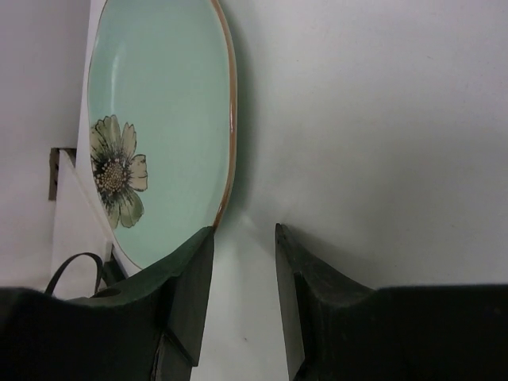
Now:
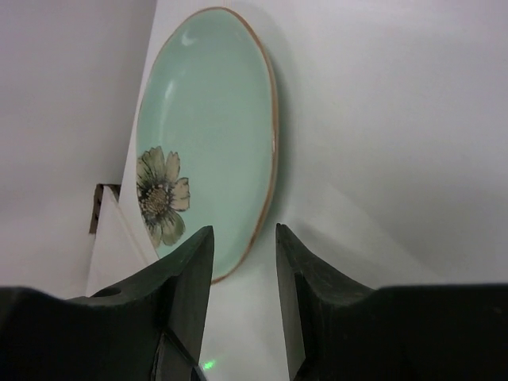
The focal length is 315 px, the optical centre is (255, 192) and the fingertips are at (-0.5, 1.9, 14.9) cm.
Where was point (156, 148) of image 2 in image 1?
[111, 116]
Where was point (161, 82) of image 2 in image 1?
[109, 43]
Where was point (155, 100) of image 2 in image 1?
[105, 63]
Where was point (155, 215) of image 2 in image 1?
[113, 192]
